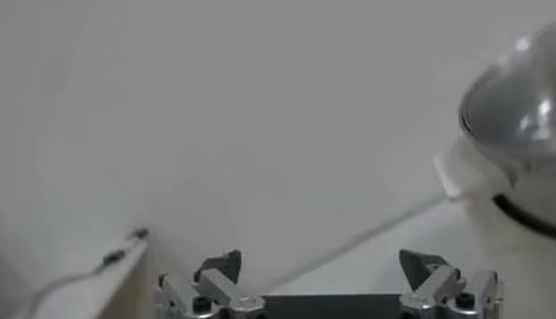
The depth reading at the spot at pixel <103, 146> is 66.1 centimeters.
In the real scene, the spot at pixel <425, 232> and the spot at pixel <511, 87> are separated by 28.6 centimeters, point to point.
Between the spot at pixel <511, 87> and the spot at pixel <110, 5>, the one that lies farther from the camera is the spot at pixel <110, 5>.
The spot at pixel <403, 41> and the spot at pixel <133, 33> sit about 40.0 centimeters from each other.
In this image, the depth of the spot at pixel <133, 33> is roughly 60.0 centimeters.
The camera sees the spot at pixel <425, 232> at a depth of 59.8 centimeters.
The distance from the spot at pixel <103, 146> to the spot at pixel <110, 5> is 21.8 centimeters.
